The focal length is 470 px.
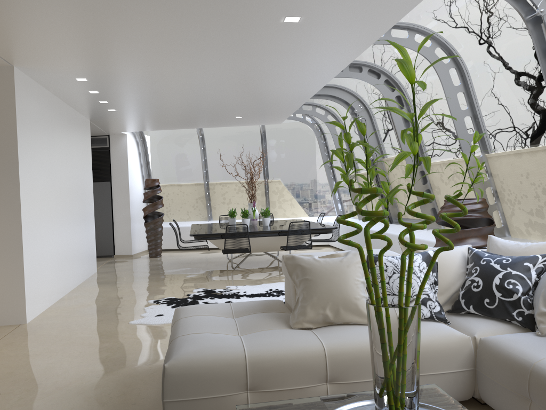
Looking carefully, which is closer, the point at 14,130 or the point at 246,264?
the point at 14,130

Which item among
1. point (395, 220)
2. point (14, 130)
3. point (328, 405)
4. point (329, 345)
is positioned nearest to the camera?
point (328, 405)

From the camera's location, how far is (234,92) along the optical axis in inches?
278

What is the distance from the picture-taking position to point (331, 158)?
1.66 metres

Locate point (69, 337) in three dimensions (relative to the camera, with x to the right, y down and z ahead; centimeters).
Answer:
(-204, 133, 474)

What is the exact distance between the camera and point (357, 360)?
2.73 m

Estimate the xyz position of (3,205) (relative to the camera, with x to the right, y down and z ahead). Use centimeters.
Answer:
(-302, 1, 530)

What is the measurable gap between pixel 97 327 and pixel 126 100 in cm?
372

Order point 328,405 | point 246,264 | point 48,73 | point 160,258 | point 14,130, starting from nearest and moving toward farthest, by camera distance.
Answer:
1. point 328,405
2. point 14,130
3. point 48,73
4. point 246,264
5. point 160,258

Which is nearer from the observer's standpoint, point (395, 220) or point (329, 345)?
point (329, 345)

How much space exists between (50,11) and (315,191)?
8878 mm

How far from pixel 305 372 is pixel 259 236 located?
5217mm

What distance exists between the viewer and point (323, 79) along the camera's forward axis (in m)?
6.50

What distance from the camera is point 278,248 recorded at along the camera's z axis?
8.53 metres

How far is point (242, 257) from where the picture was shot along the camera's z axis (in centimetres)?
1044

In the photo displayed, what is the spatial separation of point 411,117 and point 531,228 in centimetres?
443

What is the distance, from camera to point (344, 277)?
10.3ft

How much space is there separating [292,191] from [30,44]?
26.9 feet

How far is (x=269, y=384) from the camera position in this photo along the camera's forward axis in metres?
2.64

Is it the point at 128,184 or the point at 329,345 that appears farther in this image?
the point at 128,184

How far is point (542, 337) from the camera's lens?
2665 mm

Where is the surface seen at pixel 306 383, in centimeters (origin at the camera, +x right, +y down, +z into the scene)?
(19, 101, 267)

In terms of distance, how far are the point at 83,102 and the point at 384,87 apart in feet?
15.3
